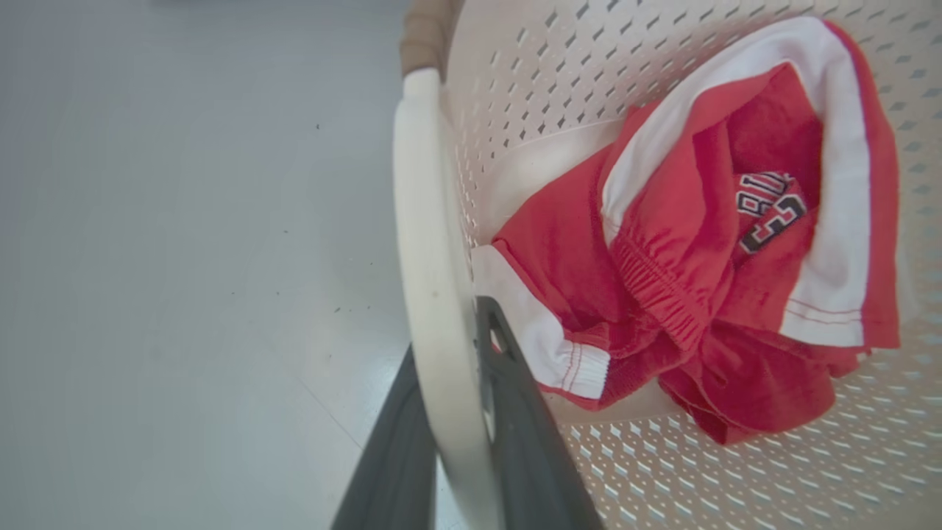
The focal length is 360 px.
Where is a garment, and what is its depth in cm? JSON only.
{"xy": [692, 263], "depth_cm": 15.1}
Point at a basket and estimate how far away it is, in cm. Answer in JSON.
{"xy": [550, 63], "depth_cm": 14.9}
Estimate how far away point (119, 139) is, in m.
0.22
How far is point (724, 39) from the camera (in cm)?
16.1
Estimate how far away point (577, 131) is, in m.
0.20
